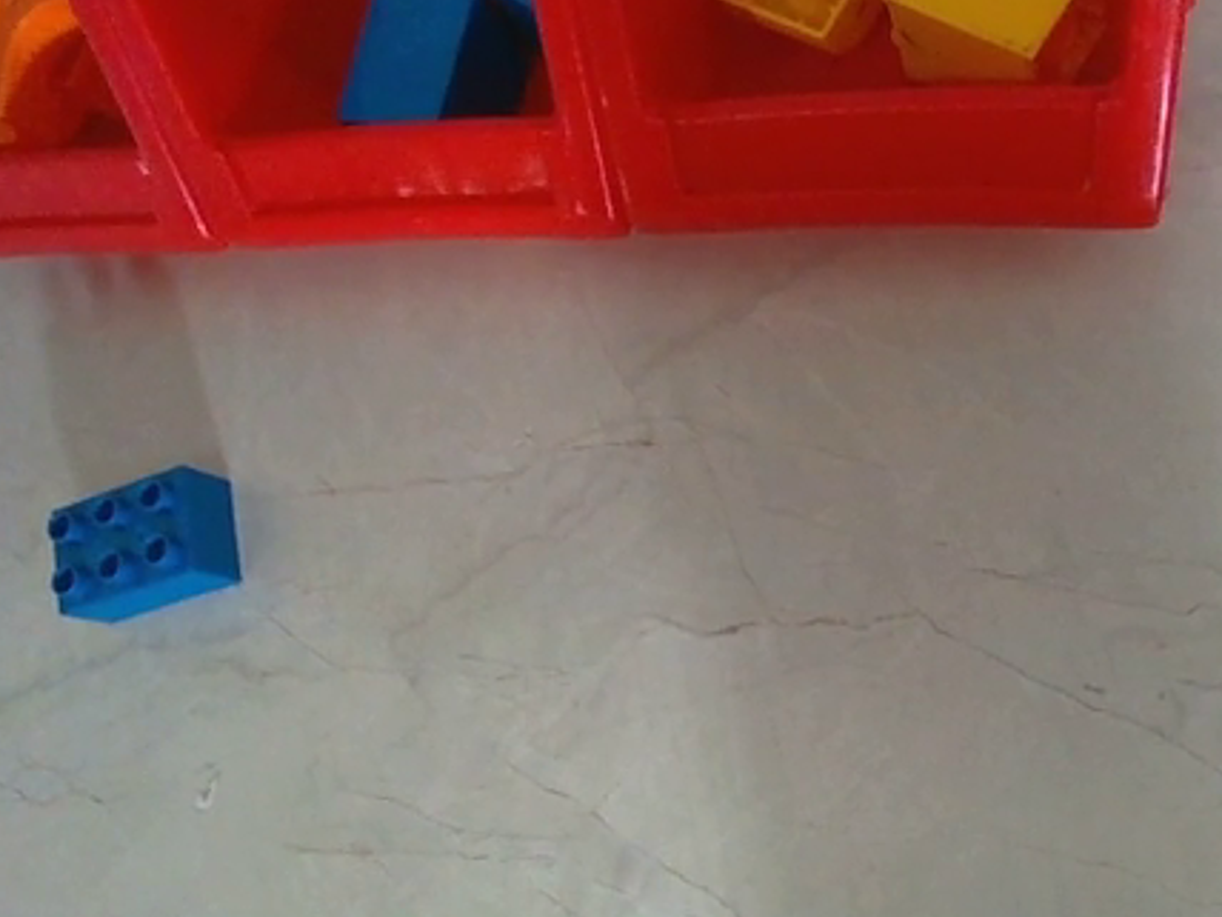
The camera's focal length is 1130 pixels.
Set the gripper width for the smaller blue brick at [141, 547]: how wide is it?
3.5 cm

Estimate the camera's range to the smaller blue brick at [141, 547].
30.5 cm

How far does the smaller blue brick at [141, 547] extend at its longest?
5.0 cm

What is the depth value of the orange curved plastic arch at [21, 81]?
32.7 cm

